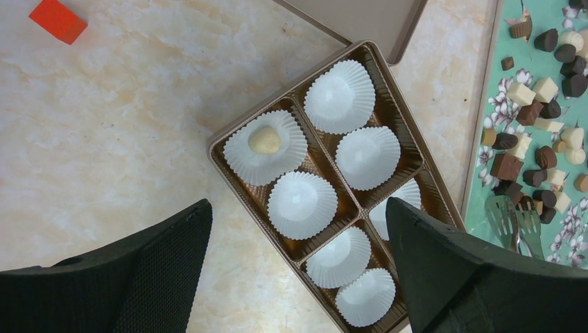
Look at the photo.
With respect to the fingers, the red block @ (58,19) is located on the left.
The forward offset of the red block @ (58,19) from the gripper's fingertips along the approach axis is 171 millimetres.
